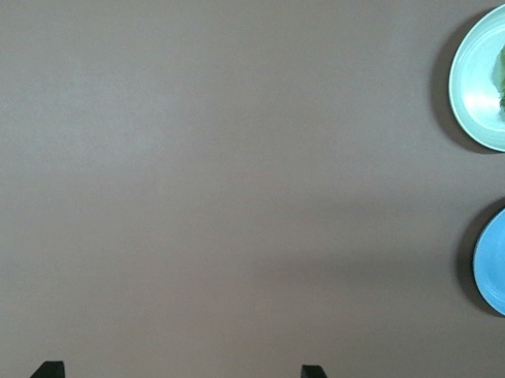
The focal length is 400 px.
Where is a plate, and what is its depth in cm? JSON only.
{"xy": [475, 75], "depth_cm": 55.4}
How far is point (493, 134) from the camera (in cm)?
56.5
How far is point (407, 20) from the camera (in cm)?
54.8
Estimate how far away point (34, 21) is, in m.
0.565
